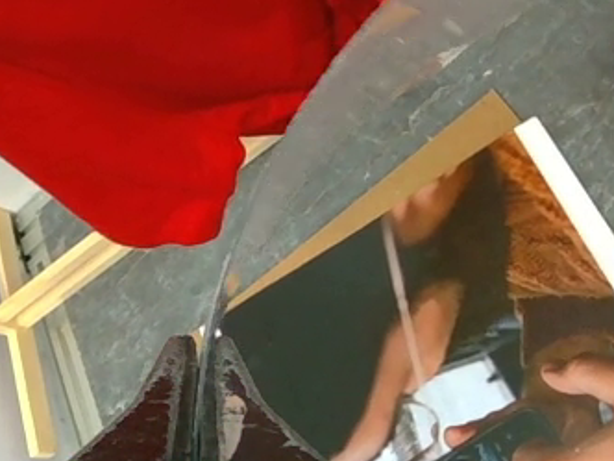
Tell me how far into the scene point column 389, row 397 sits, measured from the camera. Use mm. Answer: Roughly 555 mm.
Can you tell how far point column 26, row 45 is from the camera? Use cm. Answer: Roughly 34.2 cm from the viewpoint.
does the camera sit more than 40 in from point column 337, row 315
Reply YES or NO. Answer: NO
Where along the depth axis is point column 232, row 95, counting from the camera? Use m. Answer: About 0.457 m from the camera.
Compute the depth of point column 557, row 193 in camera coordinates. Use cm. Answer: Point column 557, row 193 sits about 53.1 cm away.
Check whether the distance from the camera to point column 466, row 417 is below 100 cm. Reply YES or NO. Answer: YES
